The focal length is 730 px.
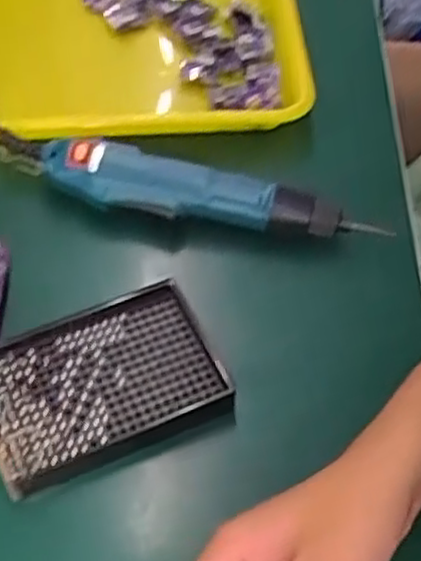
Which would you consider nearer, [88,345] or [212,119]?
[88,345]

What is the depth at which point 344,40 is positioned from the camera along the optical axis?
0.874 m

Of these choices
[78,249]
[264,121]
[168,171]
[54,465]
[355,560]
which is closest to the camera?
[355,560]

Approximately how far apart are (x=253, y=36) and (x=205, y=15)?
0.144 feet

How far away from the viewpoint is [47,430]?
15.86 inches

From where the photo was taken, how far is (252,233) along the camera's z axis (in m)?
0.488

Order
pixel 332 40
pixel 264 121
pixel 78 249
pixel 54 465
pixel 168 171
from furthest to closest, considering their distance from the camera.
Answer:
pixel 332 40 > pixel 78 249 > pixel 264 121 > pixel 168 171 > pixel 54 465

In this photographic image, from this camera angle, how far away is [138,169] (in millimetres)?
493

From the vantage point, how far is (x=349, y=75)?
34.91 inches

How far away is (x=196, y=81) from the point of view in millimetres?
571

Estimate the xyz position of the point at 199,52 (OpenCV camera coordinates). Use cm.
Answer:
(-0.9, -16.8, 58.6)

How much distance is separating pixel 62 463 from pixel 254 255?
7.46 inches

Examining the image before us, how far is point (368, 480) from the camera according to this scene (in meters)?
0.325

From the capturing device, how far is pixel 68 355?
432mm

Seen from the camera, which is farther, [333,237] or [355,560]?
[333,237]

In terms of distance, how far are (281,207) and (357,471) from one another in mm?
207

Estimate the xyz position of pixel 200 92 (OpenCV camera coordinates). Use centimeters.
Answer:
(-0.8, -13.4, 56.3)

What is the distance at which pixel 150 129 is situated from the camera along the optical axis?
0.549 metres

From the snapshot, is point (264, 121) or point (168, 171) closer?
point (168, 171)

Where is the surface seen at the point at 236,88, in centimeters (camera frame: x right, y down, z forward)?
(1.8, -13.8, 57.2)

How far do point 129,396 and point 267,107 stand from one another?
0.834ft

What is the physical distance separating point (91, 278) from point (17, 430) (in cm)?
33.8

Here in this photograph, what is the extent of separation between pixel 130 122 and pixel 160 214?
0.086 metres
